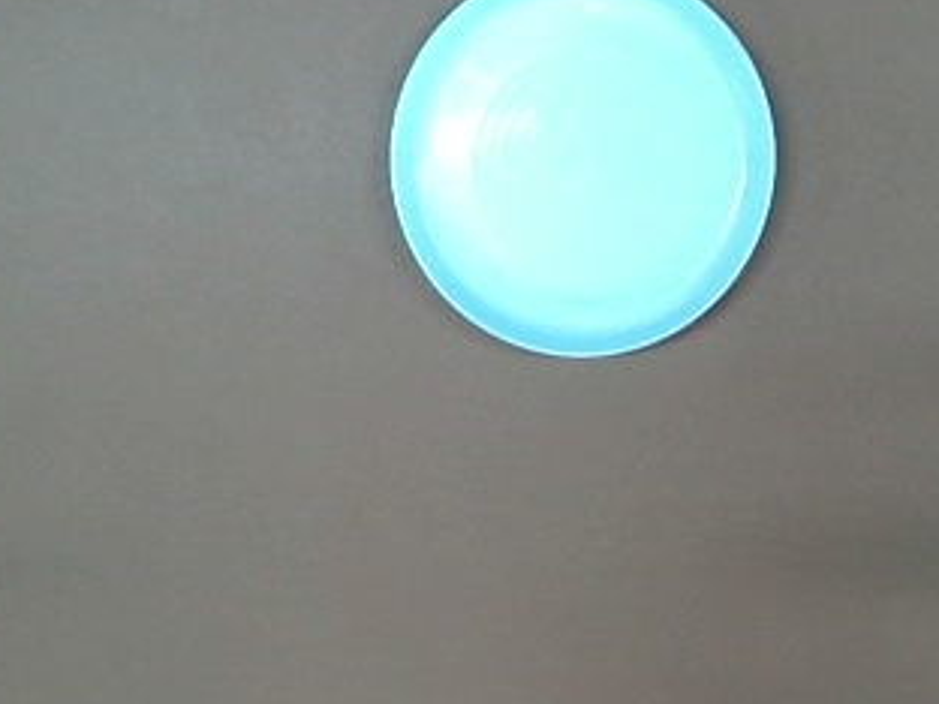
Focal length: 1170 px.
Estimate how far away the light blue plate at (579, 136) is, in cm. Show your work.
True span ≈ 18.5 cm
Opposite edges: (392, 159), (774, 159)
Span in pixels = 774 - 392 = 382 px
Depth = focal length · true span / span in pixels = 1170 · 18.5 / 382 = 56.7 cm
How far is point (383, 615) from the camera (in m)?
0.637
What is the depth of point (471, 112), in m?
0.565
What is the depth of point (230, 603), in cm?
64.1
